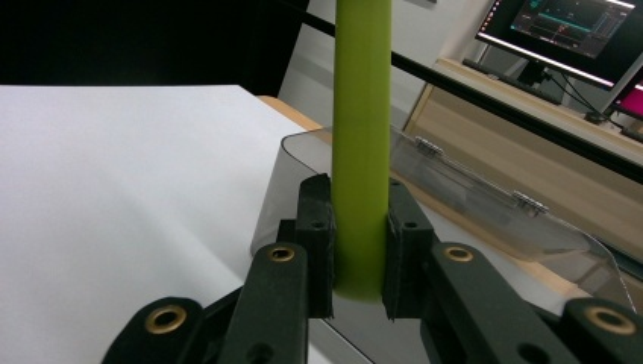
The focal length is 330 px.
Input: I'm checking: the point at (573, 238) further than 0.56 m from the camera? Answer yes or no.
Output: no
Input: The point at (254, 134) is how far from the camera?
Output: 0.443 m
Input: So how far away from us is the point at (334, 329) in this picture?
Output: 0.227 m
